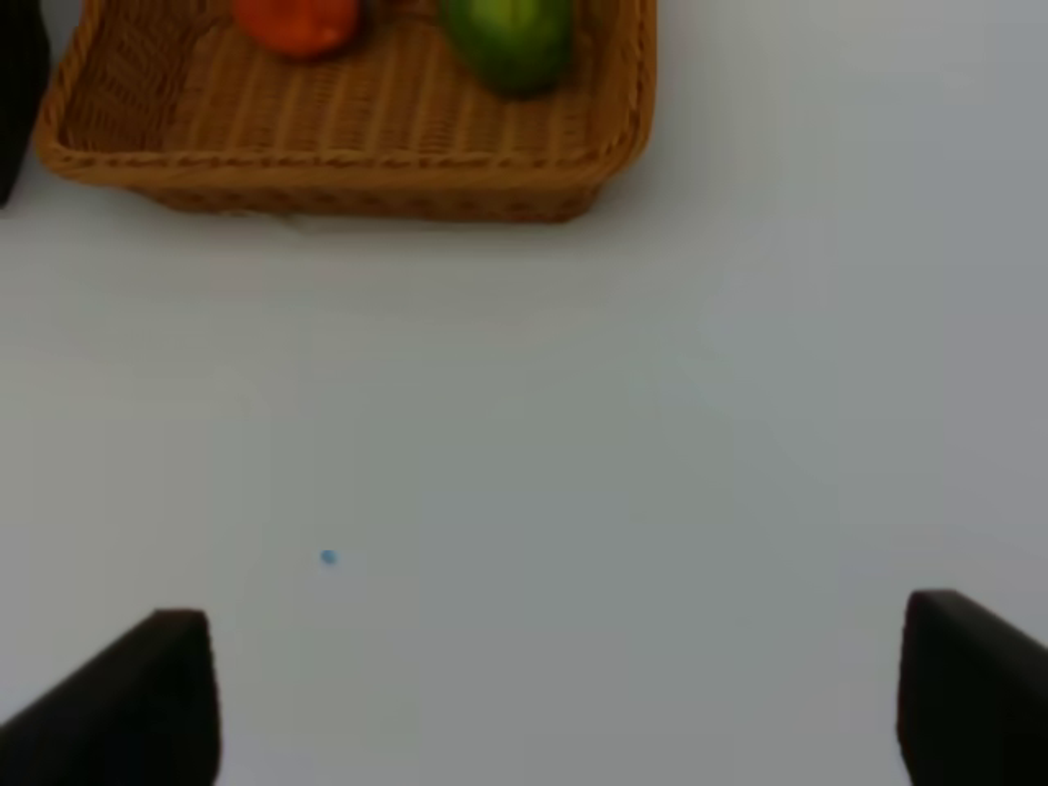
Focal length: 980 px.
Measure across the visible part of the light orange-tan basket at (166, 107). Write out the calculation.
Physical size ≈ 29.1 cm
Opposite edges: (41, 110), (652, 110)
Size in pixels = 652 − 41 = 611 px
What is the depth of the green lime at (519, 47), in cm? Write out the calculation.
Physical size ≈ 6.1 cm
Opposite edges: (454, 47), (572, 47)
Size in pixels = 572 − 454 = 118 px
Distance = focal length × physical size / size in pixels = 980 × 6.1 / 118 = 50.7 cm
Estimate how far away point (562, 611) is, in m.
0.404
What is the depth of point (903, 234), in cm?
48.2
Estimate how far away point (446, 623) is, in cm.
40.6
